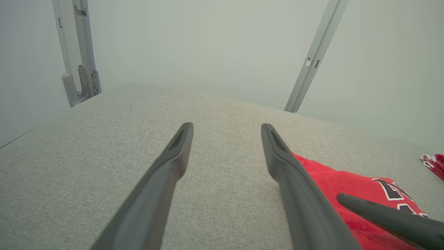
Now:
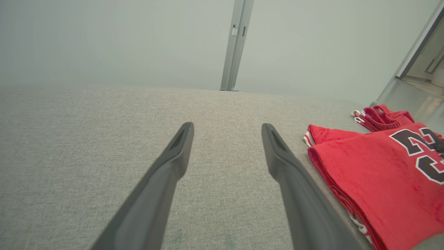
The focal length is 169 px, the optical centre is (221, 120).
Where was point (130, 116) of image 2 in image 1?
[231, 119]
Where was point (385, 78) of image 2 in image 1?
out of view
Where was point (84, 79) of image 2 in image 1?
[179, 85]
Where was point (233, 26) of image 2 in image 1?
[308, 59]
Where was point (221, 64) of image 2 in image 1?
[290, 89]
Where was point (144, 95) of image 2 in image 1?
[236, 105]
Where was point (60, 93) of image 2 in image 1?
[182, 94]
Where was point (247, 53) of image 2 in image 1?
[316, 83]
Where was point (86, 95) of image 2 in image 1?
[199, 99]
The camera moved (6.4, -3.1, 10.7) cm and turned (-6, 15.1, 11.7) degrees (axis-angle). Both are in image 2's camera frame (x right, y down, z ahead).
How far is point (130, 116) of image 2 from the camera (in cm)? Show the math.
In image 1: (231, 119)
Lens distortion: small
Without the rotation = (231, 119) rotated by (6, -15.1, -11.7) degrees = (184, 104)
Disparity in x = 184 - 130 = 54 px
Pixels from centre = 184 - 221 = -37 px
Depth = (focal length * move right - pixels from centre * move ahead) / disparity = (169 * 6.4 - (-37) * 10.7) / 54 = (1081.6 - (-395.9)) / 54 = 1477.5 / 54 = 27.4 cm
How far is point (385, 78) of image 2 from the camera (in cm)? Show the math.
In image 1: out of view, so can't triangulate
Depth by eye: about 98.6 cm
